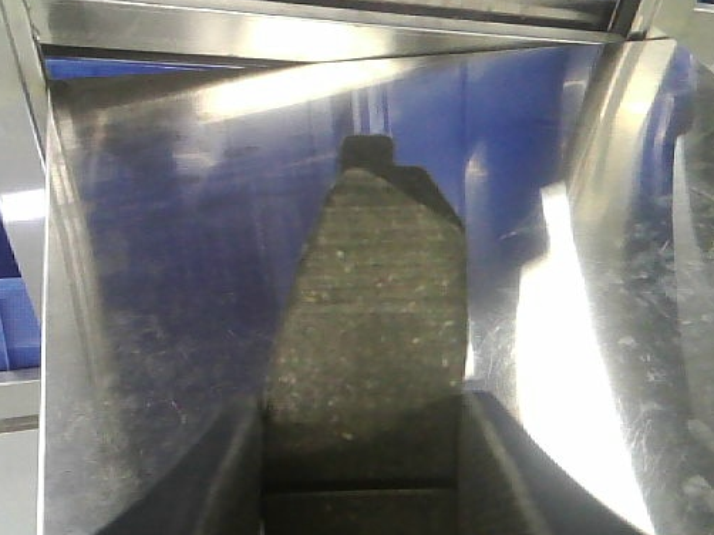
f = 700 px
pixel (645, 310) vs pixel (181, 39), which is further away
Pixel (181, 39)
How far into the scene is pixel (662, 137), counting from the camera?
0.594 m
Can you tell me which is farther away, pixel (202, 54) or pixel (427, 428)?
Pixel (202, 54)
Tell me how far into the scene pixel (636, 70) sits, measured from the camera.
0.675 m
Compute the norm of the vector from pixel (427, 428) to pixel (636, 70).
0.656 m
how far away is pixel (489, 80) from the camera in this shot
0.638 m
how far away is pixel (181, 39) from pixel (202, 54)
0.025 m
